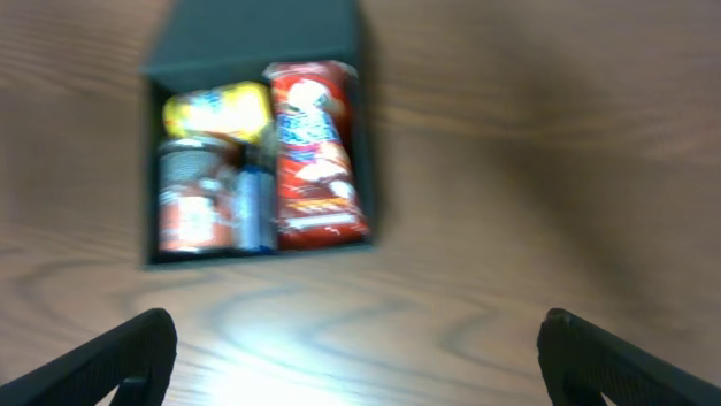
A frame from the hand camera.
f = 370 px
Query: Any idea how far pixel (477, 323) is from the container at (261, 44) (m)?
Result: The distance is about 0.340 metres.
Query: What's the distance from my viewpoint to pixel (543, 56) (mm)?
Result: Around 416 millimetres.
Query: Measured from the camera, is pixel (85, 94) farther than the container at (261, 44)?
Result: yep
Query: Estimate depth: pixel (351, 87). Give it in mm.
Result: Roughly 342 millimetres from the viewpoint.
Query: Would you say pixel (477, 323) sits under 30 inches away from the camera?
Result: yep
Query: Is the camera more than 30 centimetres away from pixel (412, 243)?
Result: yep
